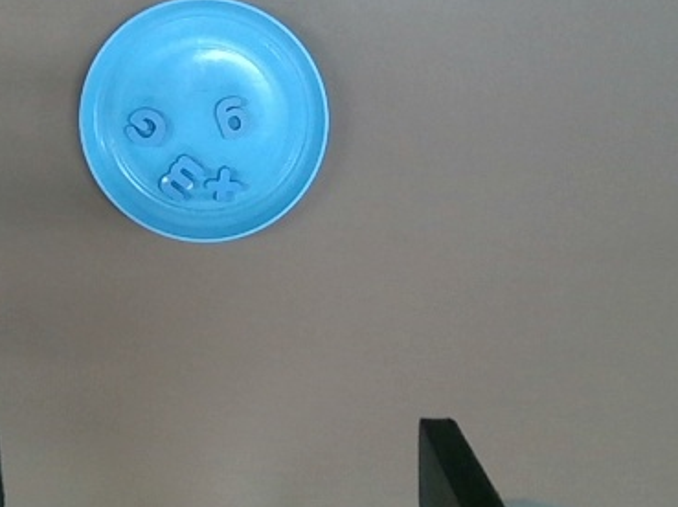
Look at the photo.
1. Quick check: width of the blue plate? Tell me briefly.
roughly 19.7 cm
